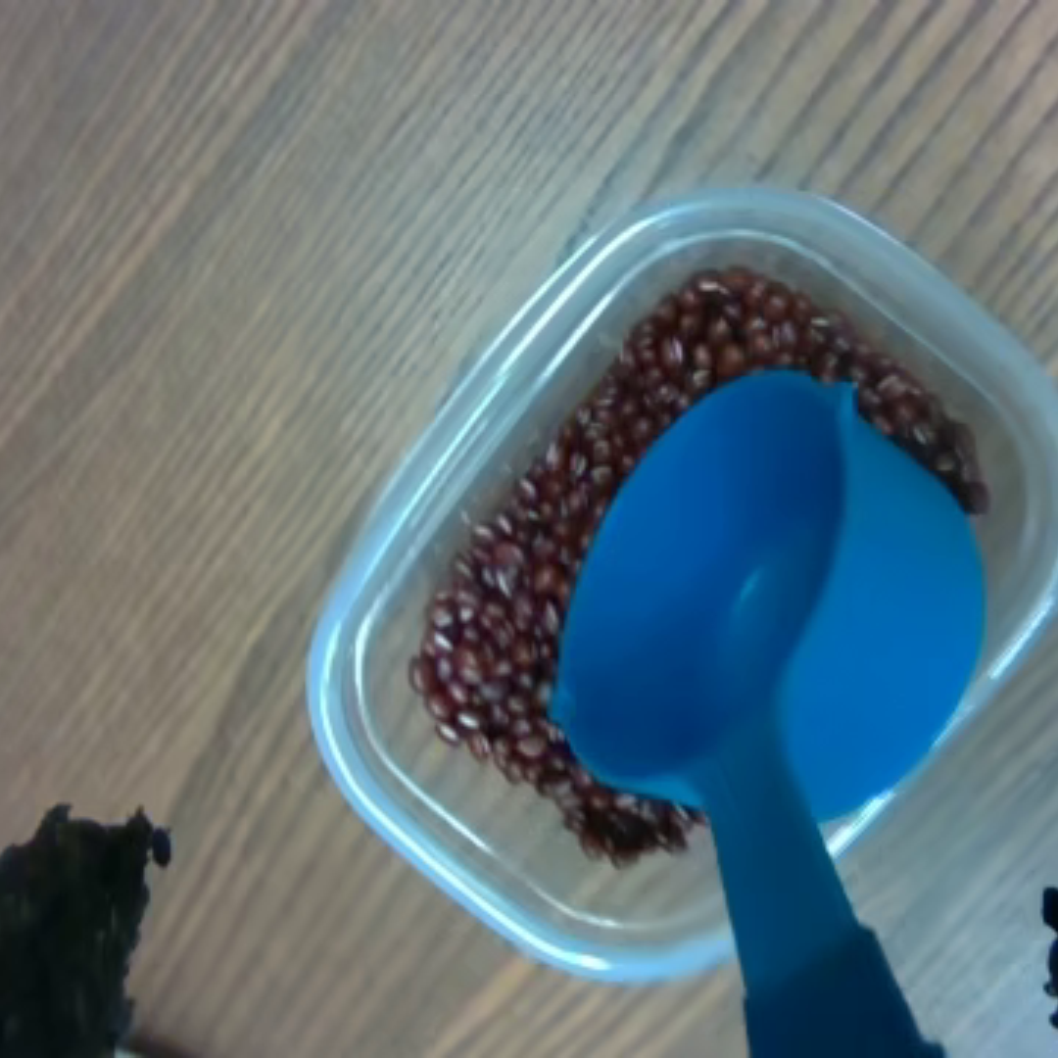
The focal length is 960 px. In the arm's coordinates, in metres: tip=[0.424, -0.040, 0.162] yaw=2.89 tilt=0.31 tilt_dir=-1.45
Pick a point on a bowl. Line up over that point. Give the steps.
Bowl: at (627, 924)
Going straight down, the gripper lands at: (671, 643)
Offset right in the picture: about -0.009 m
Offset up in the picture: about -0.066 m
Picture right, in the arm's axes = (cos(yaw), sin(yaw)) = (cos(2.89), sin(2.89)) = (-0.969, 0.249)
Picture up, in the arm's axes = (-sin(yaw), cos(yaw)) = (-0.249, -0.969)
Move = offset right * picture right + offset up * picture up = -0.009 * (-0.969, 0.249) + (-0.066) * (-0.249, -0.969) = (0.025, 0.062) m
Target = tip + move = (0.424, -0.040) + (0.025, 0.062) = (0.449, 0.022) m
Distance to move = sqrt(0.025^2 + 0.062^2) = 0.067 m
Lined up before moving (within 0.02 m)? 0.067 >= 0.02, so no
